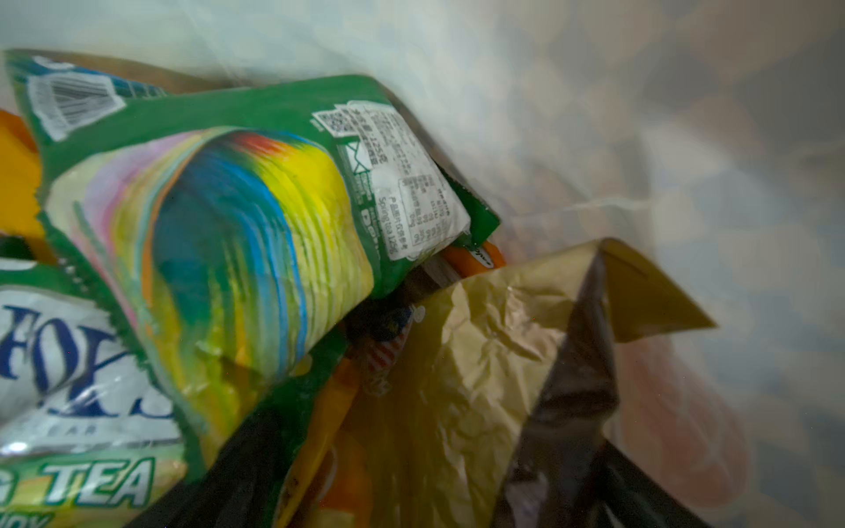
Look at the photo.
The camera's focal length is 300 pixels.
In the picture from the camera on the wrist, what's the up/down difference between the gold packet at pixel <479, 365> and the gripper's direction line? Answer: up: 3.2 cm
Is the gold packet at pixel <479, 365> sitting left or right of the fingertips? Answer: right
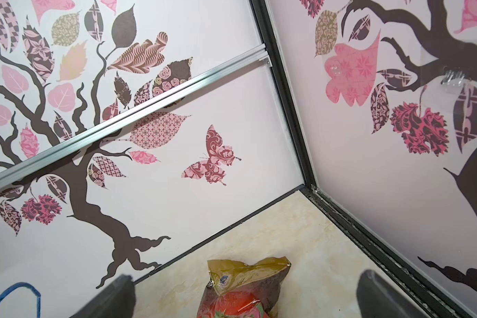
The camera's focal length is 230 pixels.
In the picture from the camera on the wrist, what's the up/down difference between the gold fruit-print snack at pixel <239, 313> and the gripper's direction line? Answer: down: 34.7 cm
Is the gold fruit-print snack at pixel <239, 313> sitting left or right of the fingertips? Answer: left
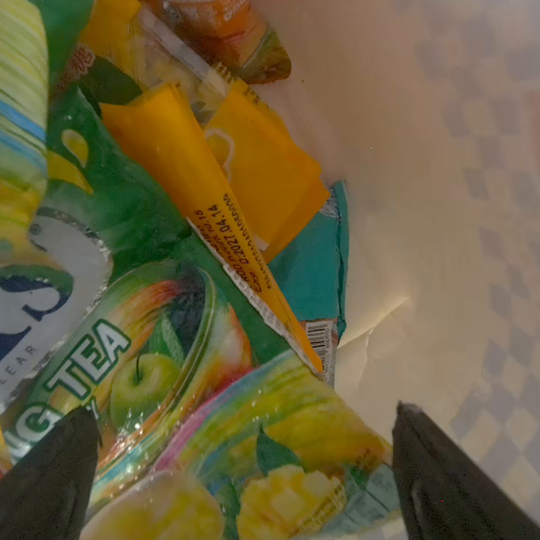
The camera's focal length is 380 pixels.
In the picture from the camera on the wrist, what's the up/down difference between the yellow-orange packet at pixel <179, 158> and the gripper's direction line? Answer: up: 5.7 cm
Is the paper bag at pixel <452, 128> sitting left or right of the fingertips? Answer: right
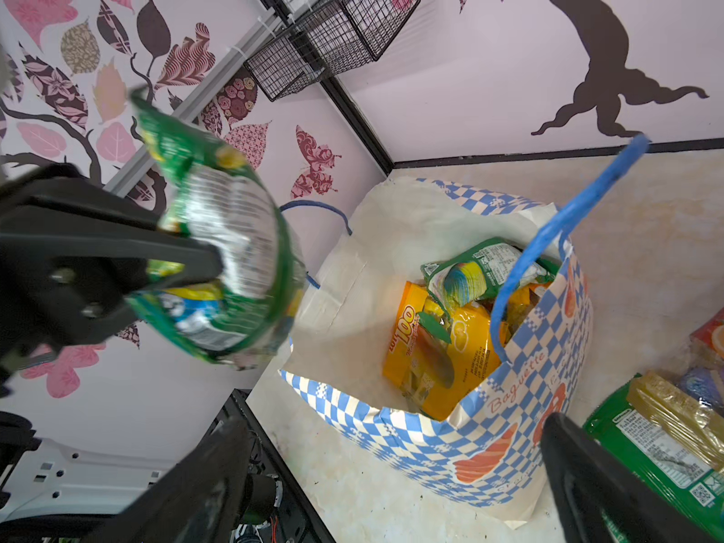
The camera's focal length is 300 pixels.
Is the yellow-orange packet at pixel <446, 357> sitting left or right of the fingertips? Answer: right
